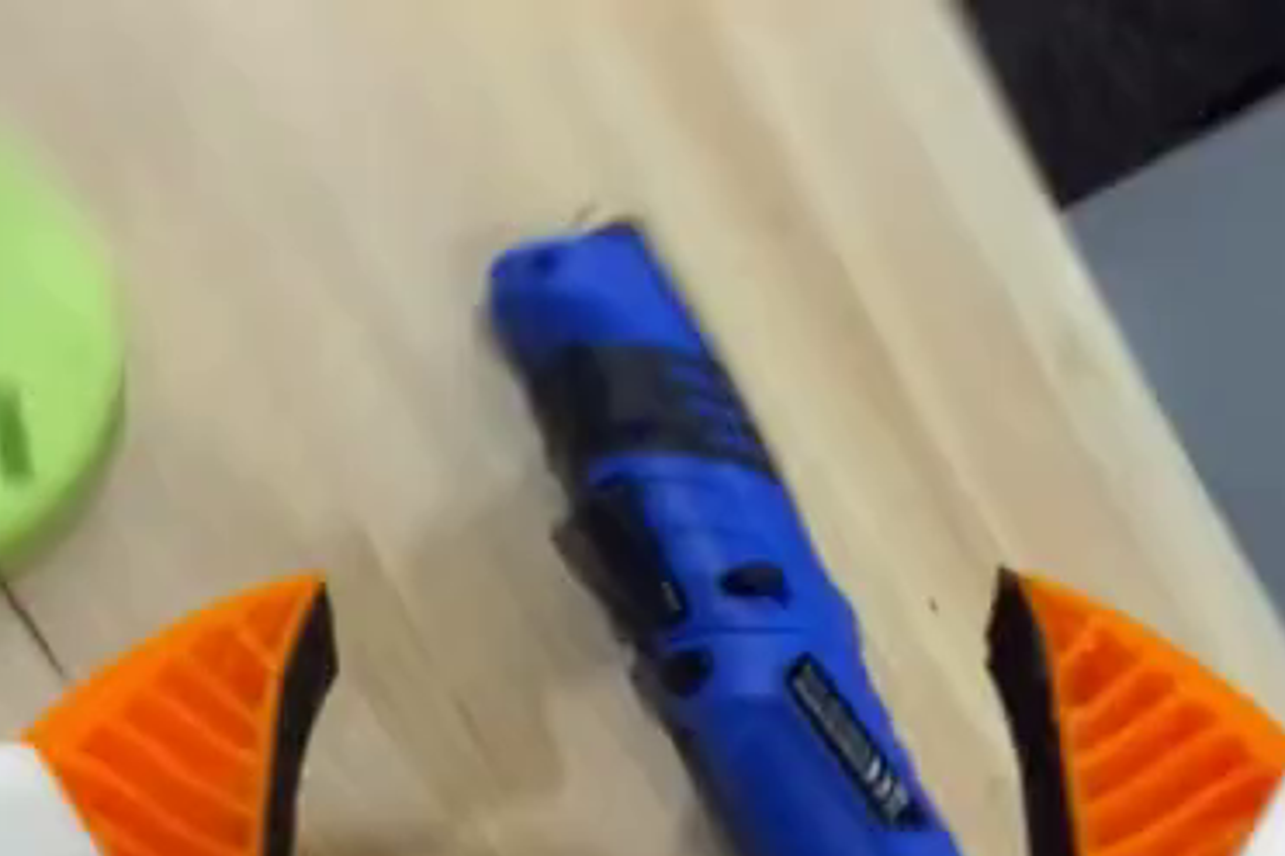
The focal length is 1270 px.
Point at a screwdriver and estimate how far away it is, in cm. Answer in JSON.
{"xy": [729, 694], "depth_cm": 27.4}
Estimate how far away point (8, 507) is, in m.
0.24
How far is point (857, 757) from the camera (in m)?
0.28
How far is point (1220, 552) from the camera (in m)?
0.44
